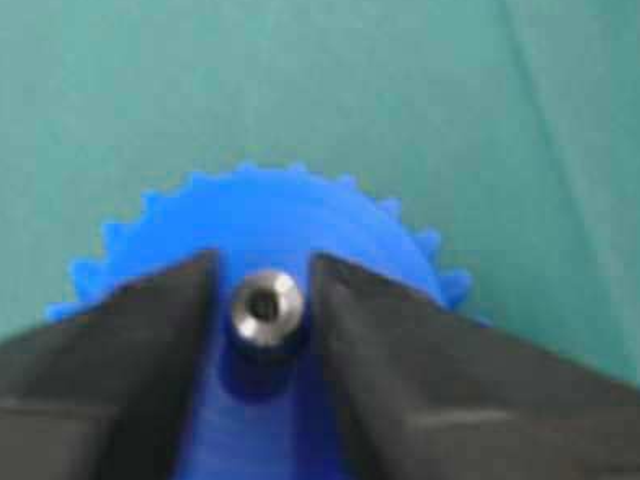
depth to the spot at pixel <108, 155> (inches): 9.3
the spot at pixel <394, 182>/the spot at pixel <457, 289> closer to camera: spot at pixel <457, 289>
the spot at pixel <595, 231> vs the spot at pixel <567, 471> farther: spot at pixel <595, 231>
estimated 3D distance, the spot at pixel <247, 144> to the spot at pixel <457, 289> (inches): 3.1
